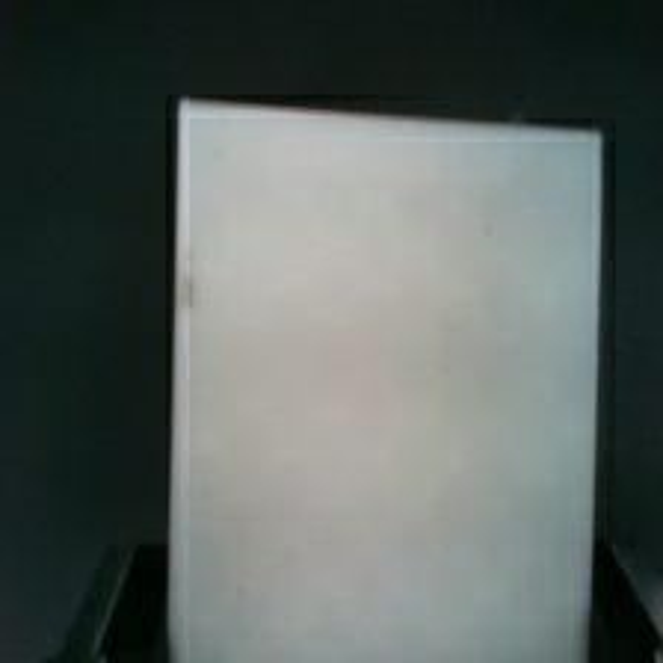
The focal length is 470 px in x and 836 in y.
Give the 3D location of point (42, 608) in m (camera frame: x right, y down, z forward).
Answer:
(-0.062, 0.033, 0.098)

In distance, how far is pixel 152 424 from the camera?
9.8cm

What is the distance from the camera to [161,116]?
99mm

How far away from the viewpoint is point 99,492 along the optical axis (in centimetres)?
9.8

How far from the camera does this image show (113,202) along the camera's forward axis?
9.9 cm

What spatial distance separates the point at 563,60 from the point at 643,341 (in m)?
0.037

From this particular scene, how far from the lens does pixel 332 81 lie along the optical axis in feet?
0.325

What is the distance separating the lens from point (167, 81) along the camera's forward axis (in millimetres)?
99

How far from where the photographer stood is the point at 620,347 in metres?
0.099

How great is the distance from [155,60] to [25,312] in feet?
0.133

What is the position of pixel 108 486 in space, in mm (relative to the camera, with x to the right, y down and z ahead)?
(-48, 19, 98)

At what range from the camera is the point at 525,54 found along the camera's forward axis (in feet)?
0.326

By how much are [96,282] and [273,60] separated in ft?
0.150

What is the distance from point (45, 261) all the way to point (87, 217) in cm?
1.0

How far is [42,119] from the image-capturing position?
0.099 m

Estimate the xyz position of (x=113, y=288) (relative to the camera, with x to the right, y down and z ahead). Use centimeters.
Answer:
(-4.7, -0.4, 9.9)

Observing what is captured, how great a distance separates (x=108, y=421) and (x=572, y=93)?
0.346 ft
